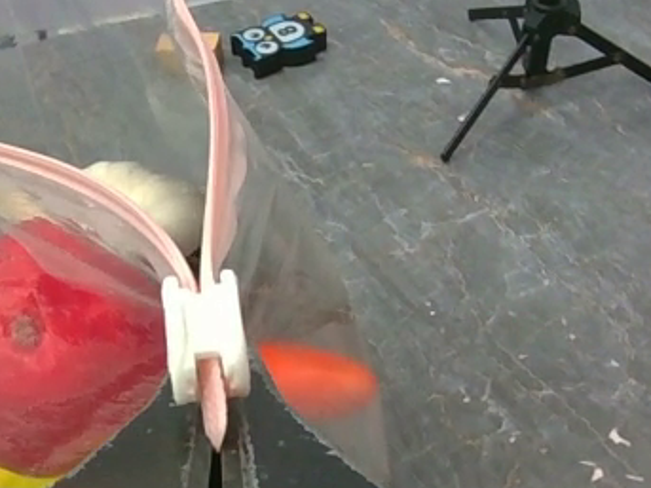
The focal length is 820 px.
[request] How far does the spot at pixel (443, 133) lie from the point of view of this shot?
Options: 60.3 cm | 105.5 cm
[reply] 60.3 cm
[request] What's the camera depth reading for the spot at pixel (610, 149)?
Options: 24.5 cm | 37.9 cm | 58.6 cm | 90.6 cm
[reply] 58.6 cm
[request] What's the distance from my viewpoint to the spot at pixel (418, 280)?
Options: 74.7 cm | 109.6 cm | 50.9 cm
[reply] 50.9 cm
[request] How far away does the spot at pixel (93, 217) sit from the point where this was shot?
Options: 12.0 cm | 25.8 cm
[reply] 12.0 cm
